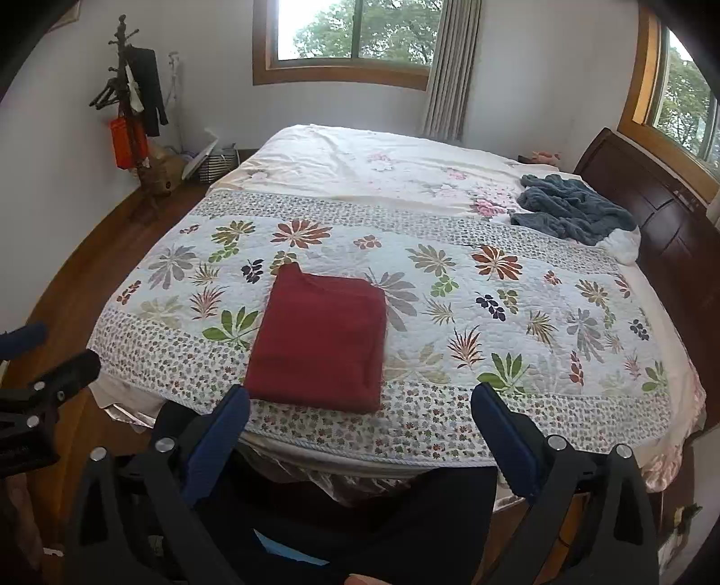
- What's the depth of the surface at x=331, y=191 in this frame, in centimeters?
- 98.7 cm.
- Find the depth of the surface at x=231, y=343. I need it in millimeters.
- 518 mm.
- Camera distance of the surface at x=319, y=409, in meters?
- 0.456 m.
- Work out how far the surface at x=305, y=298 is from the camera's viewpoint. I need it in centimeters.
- 56.1 cm.
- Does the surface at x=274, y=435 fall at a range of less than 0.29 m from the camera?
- No.
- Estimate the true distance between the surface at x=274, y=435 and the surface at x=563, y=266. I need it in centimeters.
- 96.9 cm.
